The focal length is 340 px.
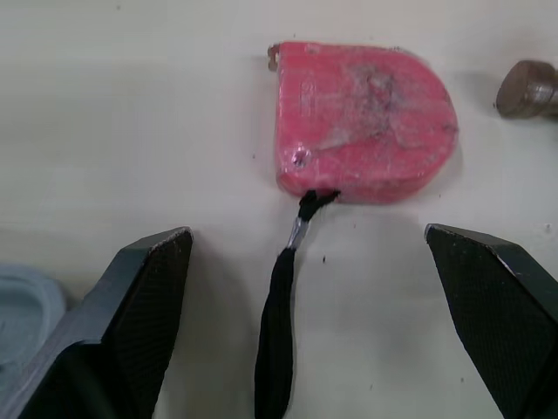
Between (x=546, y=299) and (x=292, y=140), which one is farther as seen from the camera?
(x=292, y=140)

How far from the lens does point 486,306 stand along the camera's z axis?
7.4cm

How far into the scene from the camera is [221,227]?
0.103 meters

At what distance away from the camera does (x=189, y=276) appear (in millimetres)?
98

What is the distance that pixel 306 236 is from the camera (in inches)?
4.10

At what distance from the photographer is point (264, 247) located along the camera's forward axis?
10.2 centimetres

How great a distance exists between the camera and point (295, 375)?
0.089m

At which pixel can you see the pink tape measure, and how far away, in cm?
(363, 121), 10.4 cm

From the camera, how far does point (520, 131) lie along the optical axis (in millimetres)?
125

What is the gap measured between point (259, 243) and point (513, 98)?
0.333ft

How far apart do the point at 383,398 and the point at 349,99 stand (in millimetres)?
85

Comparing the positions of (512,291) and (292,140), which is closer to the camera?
(512,291)

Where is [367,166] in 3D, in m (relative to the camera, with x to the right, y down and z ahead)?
(0.025, -0.013, 0.098)

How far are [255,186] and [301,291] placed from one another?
0.035 m

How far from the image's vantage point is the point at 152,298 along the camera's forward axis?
71 millimetres

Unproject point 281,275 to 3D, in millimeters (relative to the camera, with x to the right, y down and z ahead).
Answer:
(0, 18, 98)

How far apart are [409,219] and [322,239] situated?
2.9 centimetres

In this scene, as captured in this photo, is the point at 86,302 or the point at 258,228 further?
the point at 258,228
